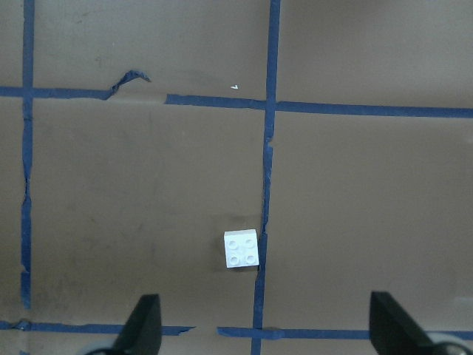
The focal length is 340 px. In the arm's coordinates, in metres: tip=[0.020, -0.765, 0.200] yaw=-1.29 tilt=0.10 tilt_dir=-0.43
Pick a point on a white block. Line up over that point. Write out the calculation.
White block: at (240, 242)
Spot straight below the gripper: (237, 227)
Offset right in the picture ≈ 0.001 m
Offset up in the picture ≈ -0.012 m
Picture right, in the arm's axes = (cos(yaw), sin(yaw)) = (cos(-1.29), sin(-1.29)) = (0.277, -0.961)
Picture up, in the arm's axes = (-sin(yaw), cos(yaw)) = (0.961, 0.277)
Move = offset right * picture right + offset up * picture up = 0.001 * (0.277, -0.961) + (-0.012) * (0.961, 0.277) = (-0.011, -0.004) m
Target = tip + move = (0.020, -0.765) + (-0.011, -0.004) = (0.009, -0.769) m
Length of the move = sqrt((-0.011)^2 + (-0.004)^2) = 0.012 m
Lined up before the move (within 0.02 m)? 0.012 < 0.02, so yes
